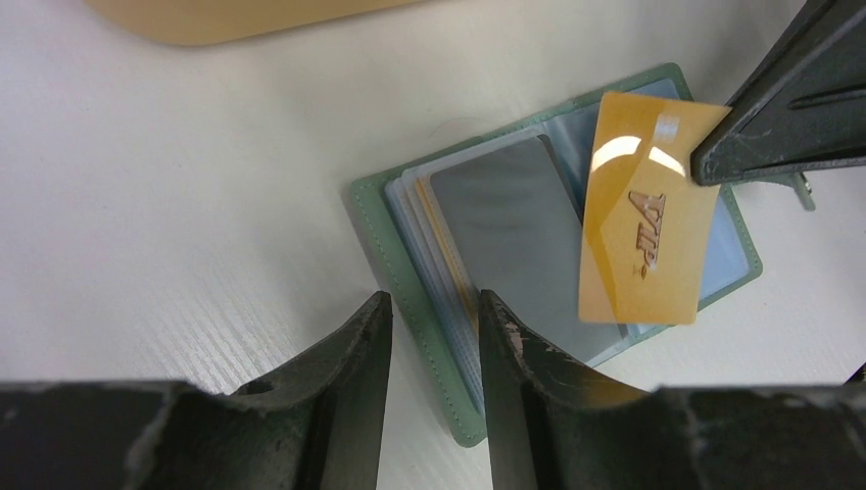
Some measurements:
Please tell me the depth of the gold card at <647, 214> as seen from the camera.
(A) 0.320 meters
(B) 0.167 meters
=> B
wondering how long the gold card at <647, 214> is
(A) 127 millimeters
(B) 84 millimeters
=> B
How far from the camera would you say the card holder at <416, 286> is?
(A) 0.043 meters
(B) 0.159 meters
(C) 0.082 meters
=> B
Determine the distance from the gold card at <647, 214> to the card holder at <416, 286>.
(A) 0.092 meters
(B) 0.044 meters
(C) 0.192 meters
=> A
